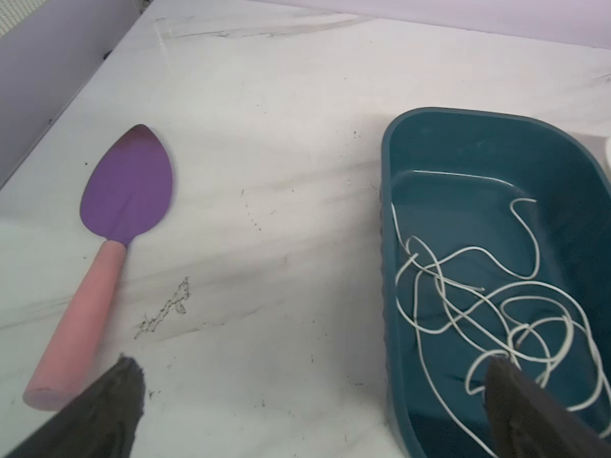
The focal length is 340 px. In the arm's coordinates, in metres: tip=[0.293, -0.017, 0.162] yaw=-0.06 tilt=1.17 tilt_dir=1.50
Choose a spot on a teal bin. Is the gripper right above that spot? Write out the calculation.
Teal bin: at (463, 161)
Going straight down, the gripper lands at: (302, 442)
Error right in the picture: about 0.140 m
Error up in the picture: about 0.193 m
Picture right, in the arm's axes = (cos(yaw), sin(yaw)) = (cos(-0.06), sin(-0.06)) = (0.998, -0.060)
Picture up, in the arm's axes = (-sin(yaw), cos(yaw)) = (0.060, 0.998)
Move = error right * picture right + error up * picture up = 0.140 * (0.998, -0.060) + 0.193 * (0.060, 0.998) = (0.151, 0.184) m
Goal = tip + move = (0.293, -0.017) + (0.151, 0.184) = (0.444, 0.167) m
Length of the move = sqrt(0.151^2 + 0.184^2) = 0.238 m
Lined up (within 0.02 m)? 0.238 >= 0.02, so no
